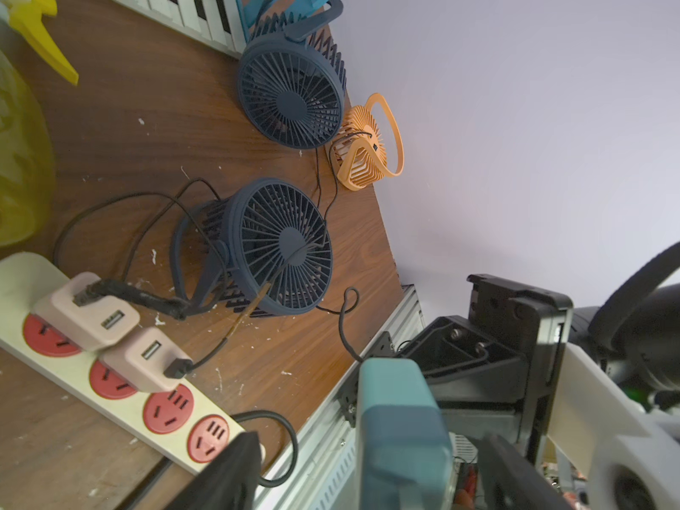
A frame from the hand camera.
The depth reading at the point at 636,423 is 9.3 cm.
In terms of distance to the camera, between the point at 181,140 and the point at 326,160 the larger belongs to the point at 326,160.
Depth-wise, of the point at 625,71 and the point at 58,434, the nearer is the point at 58,434.
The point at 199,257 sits 32.6 cm from the camera.
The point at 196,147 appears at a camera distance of 34.4 cm.
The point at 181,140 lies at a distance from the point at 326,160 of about 26.2 cm.
